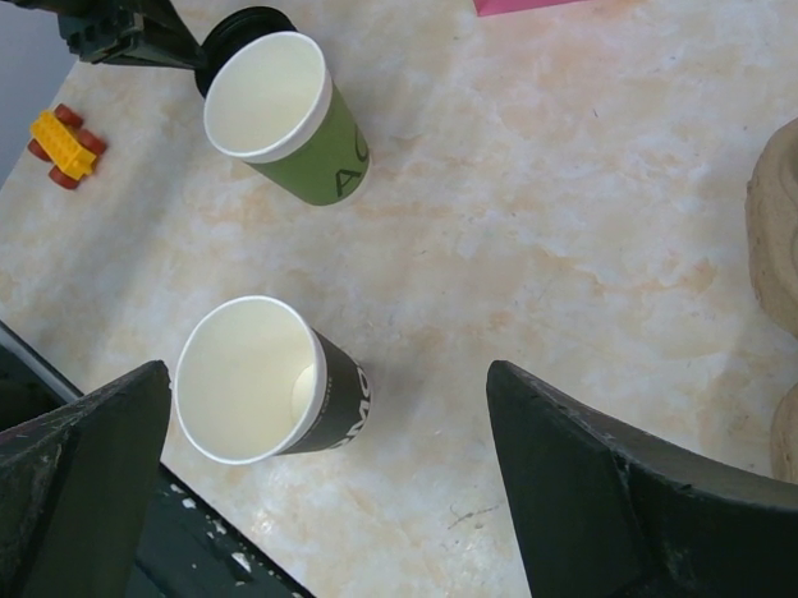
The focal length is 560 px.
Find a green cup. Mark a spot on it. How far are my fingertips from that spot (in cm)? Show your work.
Where the fingertips would meet: at (328, 371), depth ≈ 14.9 cm
Green cup: at (303, 132), depth ≈ 32.6 cm
Ahead = object depth − fingertip depth = 32.6 − 14.9 = 17.7 cm
Right of the fingertips ≈ -1.9 cm
Down from the fingertips ≈ -11.6 cm
Straight-line distance = √(ahead² + right² + down²) = √(17.7² + (-1.9)² + (-11.6)²) = 21.2 cm
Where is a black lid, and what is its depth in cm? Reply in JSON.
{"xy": [253, 22], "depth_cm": 45.8}
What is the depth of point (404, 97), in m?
0.432
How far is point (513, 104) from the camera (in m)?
0.390
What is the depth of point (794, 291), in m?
0.223
